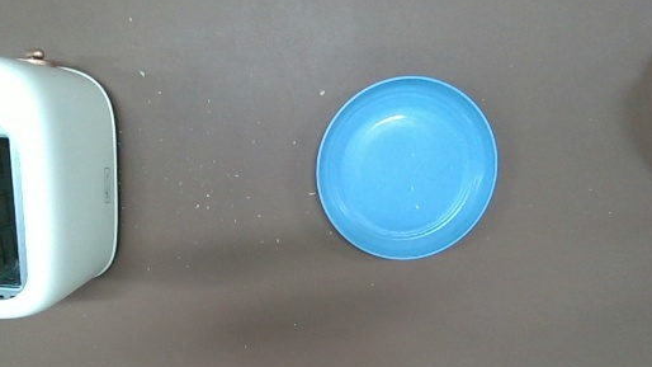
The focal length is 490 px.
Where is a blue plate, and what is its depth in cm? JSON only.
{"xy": [409, 151], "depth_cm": 54.9}
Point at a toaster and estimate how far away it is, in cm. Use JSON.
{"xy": [3, 141], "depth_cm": 41.1}
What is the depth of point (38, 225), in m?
0.407
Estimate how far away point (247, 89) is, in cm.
53.5
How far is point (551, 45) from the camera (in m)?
0.526
